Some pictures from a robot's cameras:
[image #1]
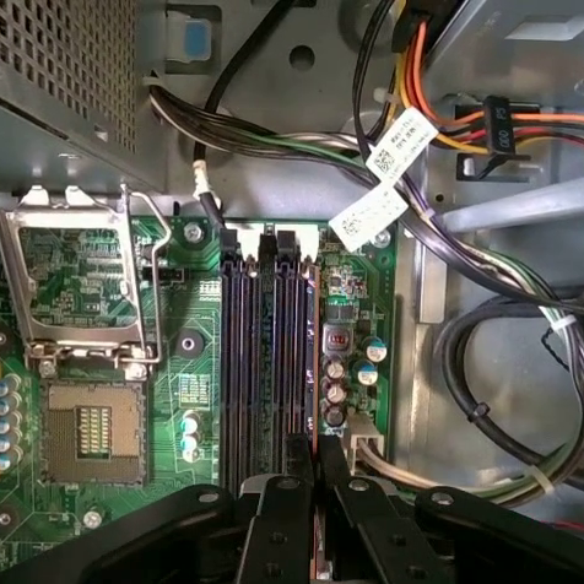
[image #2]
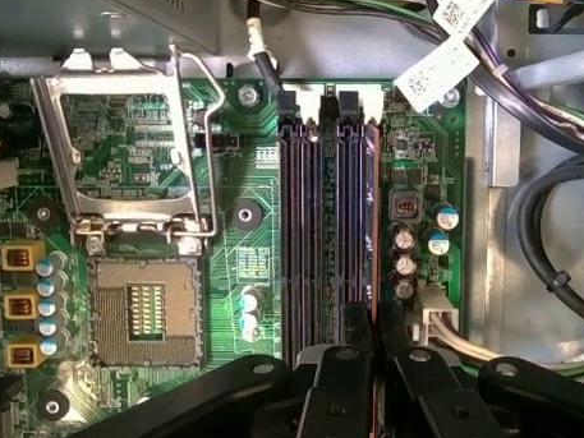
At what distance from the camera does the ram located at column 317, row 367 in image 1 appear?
About 18.1 cm.
